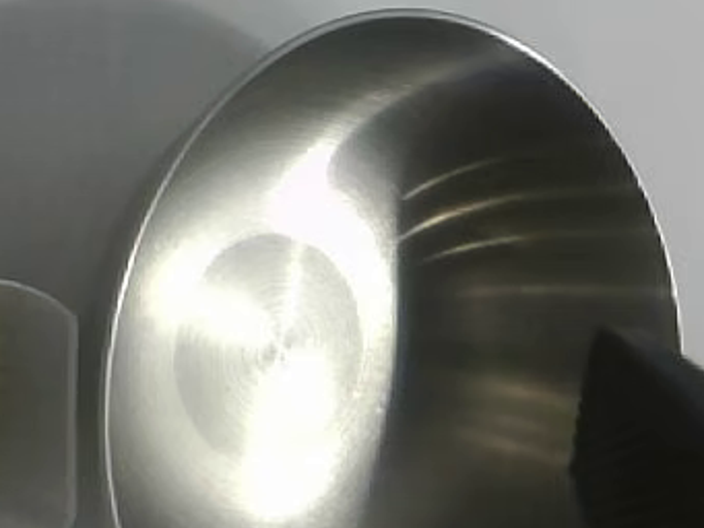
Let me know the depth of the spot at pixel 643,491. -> Maybe 112 mm.
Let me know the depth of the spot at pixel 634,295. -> Maybe 384 mm.
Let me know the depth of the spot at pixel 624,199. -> Maybe 373 mm.
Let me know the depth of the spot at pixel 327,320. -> Maybe 409 mm.
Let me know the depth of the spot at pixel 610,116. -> Maybe 524 mm.
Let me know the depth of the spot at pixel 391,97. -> Maybe 372 mm.
